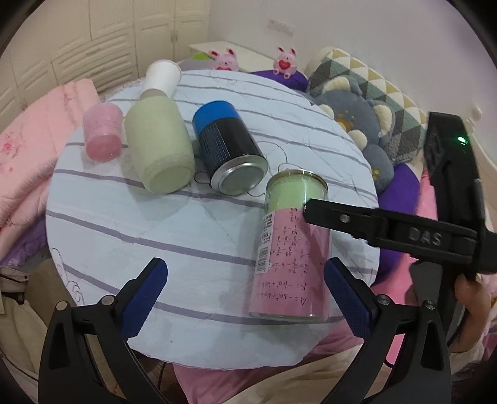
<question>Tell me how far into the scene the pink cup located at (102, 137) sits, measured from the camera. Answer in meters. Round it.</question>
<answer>The pink cup located at (102, 137) sits about 0.19 m away.</answer>
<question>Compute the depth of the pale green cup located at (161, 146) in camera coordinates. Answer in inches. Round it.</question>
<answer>7 in or so.</answer>
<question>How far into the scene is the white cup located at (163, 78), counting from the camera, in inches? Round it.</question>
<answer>It's roughly 10 in from the lens.</answer>
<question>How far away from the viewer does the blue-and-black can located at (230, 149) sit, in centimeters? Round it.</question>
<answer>Looks like 18 cm.</answer>
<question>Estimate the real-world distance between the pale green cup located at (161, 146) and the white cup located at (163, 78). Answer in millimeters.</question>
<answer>It's about 186 mm.</answer>
